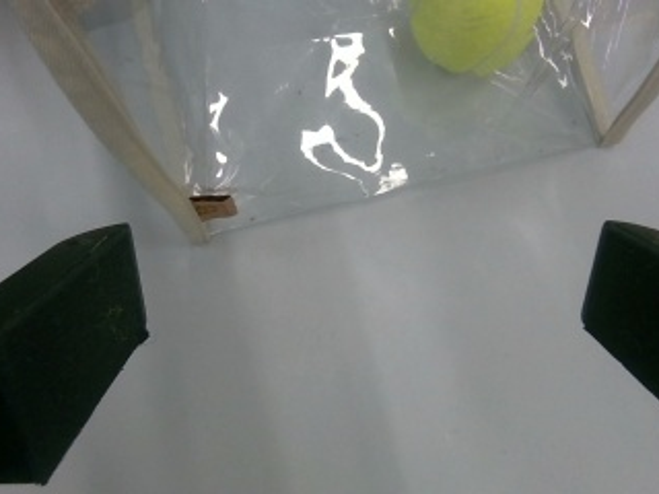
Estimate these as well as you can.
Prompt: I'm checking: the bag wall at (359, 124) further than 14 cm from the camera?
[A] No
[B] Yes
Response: B

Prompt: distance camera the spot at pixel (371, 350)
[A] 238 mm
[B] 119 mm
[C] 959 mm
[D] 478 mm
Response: A

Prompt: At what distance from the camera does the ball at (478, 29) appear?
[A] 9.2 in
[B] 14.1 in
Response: A

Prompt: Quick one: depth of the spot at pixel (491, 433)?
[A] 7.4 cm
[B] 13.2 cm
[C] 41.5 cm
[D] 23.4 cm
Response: D

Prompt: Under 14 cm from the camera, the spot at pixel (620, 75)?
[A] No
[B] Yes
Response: A

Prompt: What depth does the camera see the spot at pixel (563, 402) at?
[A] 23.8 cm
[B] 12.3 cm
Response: A

